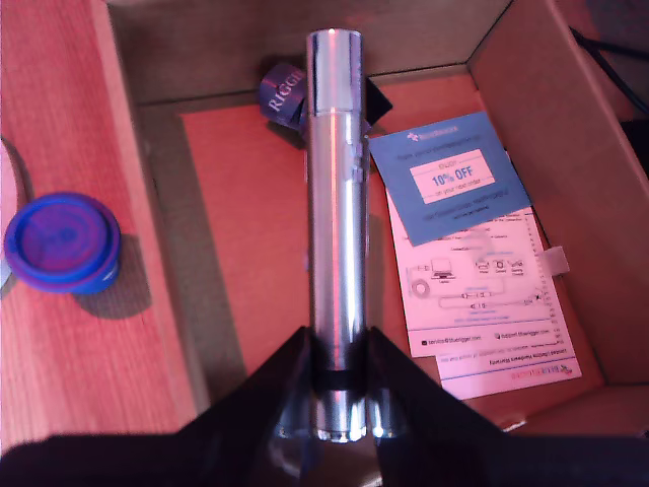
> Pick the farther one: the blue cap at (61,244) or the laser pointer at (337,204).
blue cap
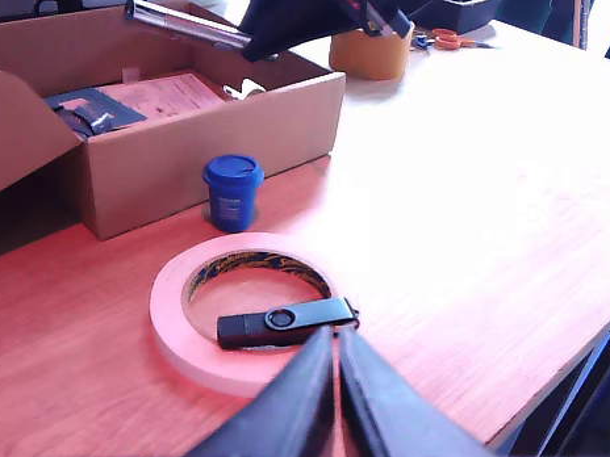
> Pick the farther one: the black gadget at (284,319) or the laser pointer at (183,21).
laser pointer
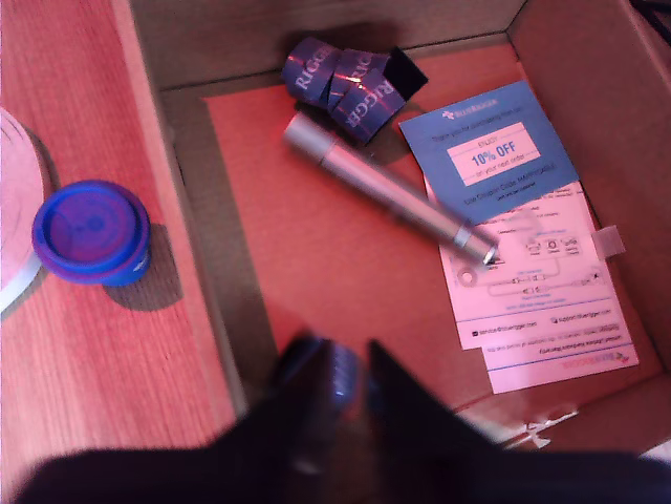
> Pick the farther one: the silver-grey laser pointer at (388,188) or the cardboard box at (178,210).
silver-grey laser pointer
